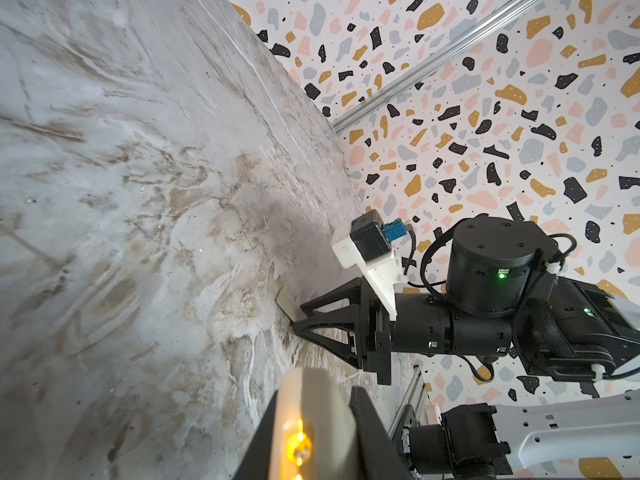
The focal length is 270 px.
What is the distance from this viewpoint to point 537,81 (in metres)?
0.695

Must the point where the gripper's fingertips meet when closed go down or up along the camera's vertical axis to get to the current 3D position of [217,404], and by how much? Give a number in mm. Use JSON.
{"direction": "down", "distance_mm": 55}

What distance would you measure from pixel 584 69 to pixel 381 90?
1.551 feet

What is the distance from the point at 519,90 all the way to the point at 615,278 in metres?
0.473

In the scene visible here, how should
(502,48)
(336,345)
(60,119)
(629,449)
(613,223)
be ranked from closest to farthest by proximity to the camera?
(60,119) → (336,345) → (629,449) → (613,223) → (502,48)

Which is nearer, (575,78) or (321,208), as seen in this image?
(321,208)

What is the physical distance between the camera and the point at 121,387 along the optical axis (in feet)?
0.466

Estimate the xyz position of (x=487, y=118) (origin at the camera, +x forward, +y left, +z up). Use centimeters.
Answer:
(73.5, -44.3, 30.0)

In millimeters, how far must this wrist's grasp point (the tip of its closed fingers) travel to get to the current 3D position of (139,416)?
117

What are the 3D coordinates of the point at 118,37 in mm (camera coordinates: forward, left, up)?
(231, 169, 159)

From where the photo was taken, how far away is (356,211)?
72.5 cm

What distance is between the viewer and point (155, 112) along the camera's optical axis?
0.776ft

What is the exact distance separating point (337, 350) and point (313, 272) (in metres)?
0.127

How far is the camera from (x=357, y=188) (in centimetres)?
86.9

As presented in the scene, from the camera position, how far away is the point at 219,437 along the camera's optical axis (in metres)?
0.179

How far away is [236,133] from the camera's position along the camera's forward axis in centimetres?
33.8

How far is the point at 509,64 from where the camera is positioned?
2.368 ft

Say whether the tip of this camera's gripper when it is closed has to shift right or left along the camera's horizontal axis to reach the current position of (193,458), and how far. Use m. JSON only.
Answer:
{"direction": "left", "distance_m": 0.077}

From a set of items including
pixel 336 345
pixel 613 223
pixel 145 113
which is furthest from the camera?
pixel 613 223

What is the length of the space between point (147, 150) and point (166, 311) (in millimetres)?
121

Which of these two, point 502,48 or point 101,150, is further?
point 502,48

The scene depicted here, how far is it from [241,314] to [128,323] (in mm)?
93

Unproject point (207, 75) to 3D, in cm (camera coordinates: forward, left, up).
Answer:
(32.9, 13.5, 18.4)

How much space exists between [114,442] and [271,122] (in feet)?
1.373

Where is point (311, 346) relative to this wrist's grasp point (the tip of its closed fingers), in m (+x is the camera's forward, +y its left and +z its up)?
(0.224, 0.008, -0.064)

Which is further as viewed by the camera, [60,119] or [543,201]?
[543,201]

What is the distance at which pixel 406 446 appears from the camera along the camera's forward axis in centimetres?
41.6
